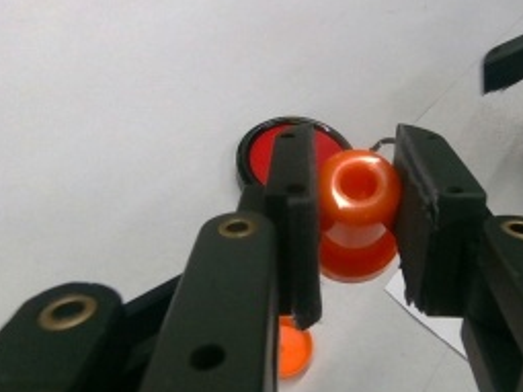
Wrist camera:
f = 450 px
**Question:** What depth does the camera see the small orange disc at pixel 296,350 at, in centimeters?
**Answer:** 19.0 centimeters

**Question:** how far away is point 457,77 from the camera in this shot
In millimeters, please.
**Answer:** 332 millimeters

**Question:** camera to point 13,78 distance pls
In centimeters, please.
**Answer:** 27.5 centimeters

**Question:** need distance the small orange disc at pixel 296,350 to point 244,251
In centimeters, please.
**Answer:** 13.3 centimeters

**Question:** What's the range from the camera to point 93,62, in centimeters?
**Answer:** 29.2 centimeters

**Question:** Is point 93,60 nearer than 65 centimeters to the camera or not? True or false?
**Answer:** True

